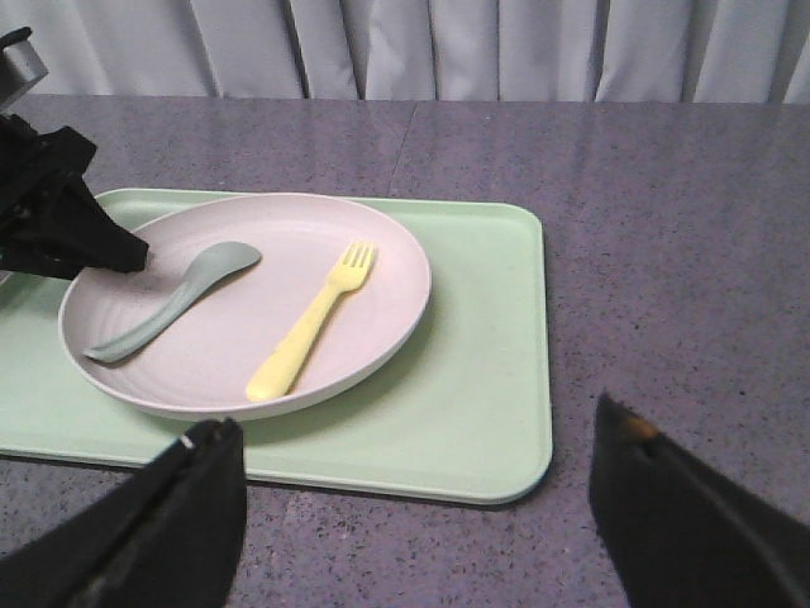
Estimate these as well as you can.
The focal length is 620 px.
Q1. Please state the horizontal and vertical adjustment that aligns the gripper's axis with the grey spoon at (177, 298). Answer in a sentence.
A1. To center the grey spoon at (177, 298) on the tool axis, the gripper moves 15.7 cm left and 8.4 cm down.

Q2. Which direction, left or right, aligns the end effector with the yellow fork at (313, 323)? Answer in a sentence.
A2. Compared with the jaws, the yellow fork at (313, 323) is off to the left.

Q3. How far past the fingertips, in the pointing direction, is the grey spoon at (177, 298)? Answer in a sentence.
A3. Moving straight along its axis, the tool tip reaches the level of the grey spoon at (177, 298) after 29.7 cm.

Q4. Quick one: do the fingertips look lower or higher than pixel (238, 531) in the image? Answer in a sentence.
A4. The fingertips are higher in the image.

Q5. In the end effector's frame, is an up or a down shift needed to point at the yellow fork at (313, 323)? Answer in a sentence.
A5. For pointing at the yellow fork at (313, 323), the required vertical shift in the end effector's frame is down.

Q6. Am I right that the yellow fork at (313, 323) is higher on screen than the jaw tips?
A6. Yes.

